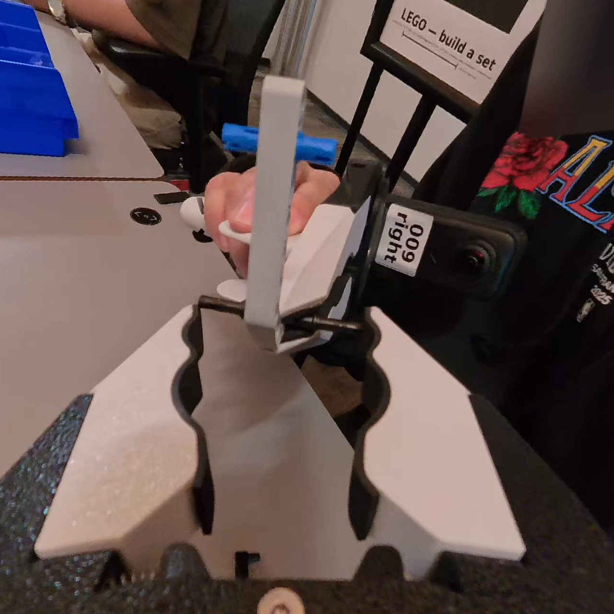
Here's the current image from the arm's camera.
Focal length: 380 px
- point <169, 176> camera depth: 108.3 centimetres
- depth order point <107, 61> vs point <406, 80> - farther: Point <107, 61>
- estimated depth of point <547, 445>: 26.6 centimetres
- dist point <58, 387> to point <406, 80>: 59.6 centimetres
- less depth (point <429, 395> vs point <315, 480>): Point <429, 395>
